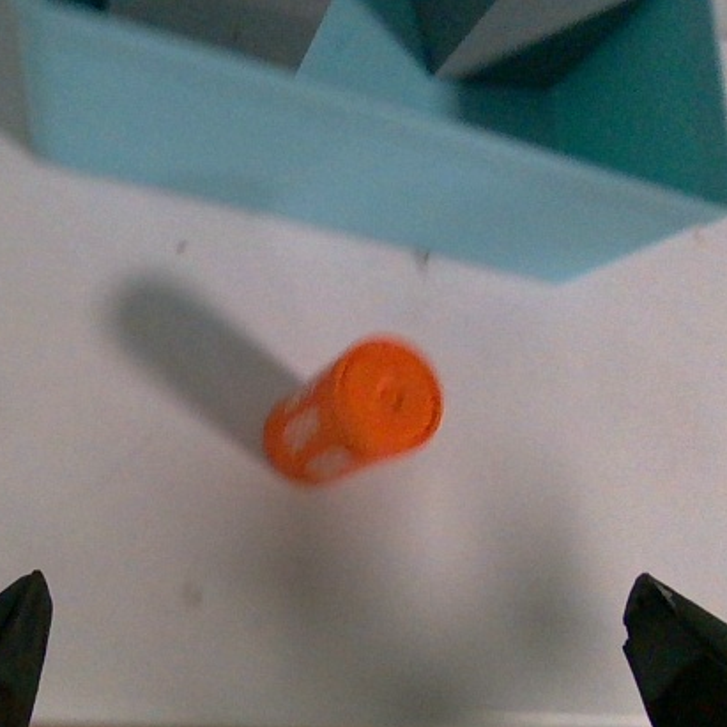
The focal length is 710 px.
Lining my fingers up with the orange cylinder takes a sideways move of 1.0 inches to the right.
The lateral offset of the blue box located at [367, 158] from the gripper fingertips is 1.4 inches to the right.
